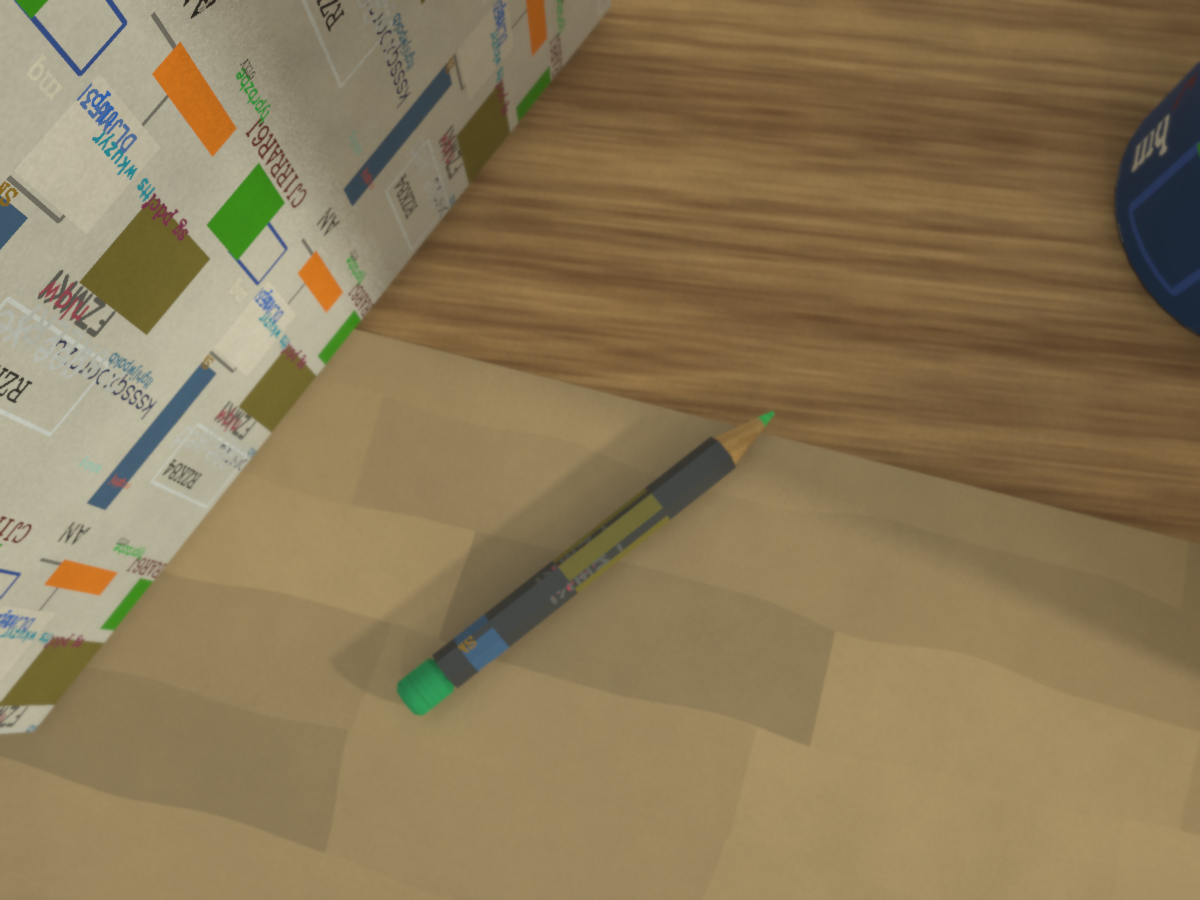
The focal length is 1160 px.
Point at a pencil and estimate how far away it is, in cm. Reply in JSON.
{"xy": [575, 568], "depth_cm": 22.9}
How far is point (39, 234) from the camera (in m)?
0.140
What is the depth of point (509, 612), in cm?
22.7
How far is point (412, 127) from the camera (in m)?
0.211
